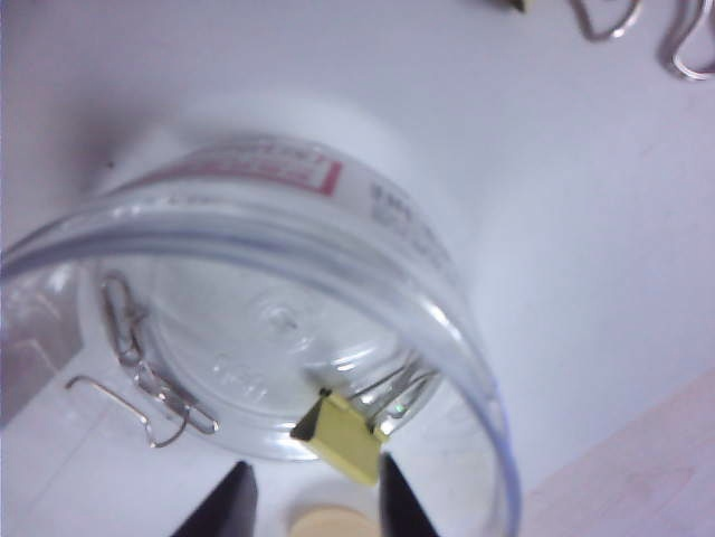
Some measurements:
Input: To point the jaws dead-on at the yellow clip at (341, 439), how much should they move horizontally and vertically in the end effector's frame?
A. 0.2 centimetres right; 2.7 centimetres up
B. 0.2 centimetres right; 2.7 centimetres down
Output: B
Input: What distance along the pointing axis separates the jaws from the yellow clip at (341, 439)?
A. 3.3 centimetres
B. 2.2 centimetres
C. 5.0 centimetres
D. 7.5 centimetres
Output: A
